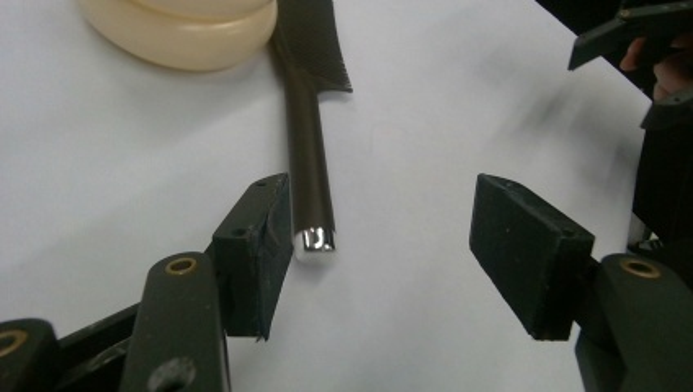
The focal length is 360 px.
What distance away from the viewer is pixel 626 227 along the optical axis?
0.29 m

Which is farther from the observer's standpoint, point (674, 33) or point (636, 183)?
point (636, 183)

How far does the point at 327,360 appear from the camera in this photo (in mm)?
151

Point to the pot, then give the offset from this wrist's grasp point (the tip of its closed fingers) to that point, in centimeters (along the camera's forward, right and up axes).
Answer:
(178,31), offset (5.5, -8.9, 8.0)

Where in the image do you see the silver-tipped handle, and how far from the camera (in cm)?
(314, 164), 17.5 cm

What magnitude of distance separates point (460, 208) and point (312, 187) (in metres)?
0.11

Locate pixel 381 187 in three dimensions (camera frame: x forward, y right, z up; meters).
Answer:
(0.208, 0.020, 0.005)

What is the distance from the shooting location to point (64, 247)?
133mm

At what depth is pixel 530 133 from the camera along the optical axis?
0.982ft

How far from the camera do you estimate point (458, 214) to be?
0.727 feet

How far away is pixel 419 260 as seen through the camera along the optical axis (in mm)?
194

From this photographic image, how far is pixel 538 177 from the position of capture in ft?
0.90

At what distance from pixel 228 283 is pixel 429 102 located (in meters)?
0.23

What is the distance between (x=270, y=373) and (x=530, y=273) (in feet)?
0.35

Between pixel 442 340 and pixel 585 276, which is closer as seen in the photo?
pixel 585 276

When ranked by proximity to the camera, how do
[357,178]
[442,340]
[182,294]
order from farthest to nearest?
[357,178]
[442,340]
[182,294]

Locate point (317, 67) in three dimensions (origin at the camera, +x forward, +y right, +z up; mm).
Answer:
(222, -18, 81)

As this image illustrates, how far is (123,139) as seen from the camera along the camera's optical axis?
0.529 ft

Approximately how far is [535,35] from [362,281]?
37.4 centimetres
